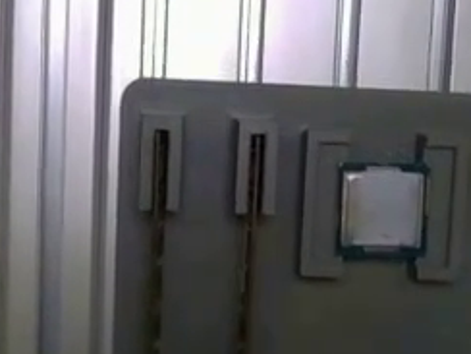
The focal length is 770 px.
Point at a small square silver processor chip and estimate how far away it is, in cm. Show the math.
Pixel: (383, 196)
Endpoints: (383, 165), (383, 256)
Apparent span = 256 - 165 = 91 px
Real span: about 3.6 cm
Distance from the camera = focal length * real span / apparent span = 770 * 3.6 / 91 = 30.5 cm
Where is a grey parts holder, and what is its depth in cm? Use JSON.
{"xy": [421, 327], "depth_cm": 31.5}
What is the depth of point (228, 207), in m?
0.30
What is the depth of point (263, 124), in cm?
28.4
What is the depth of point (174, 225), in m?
0.30
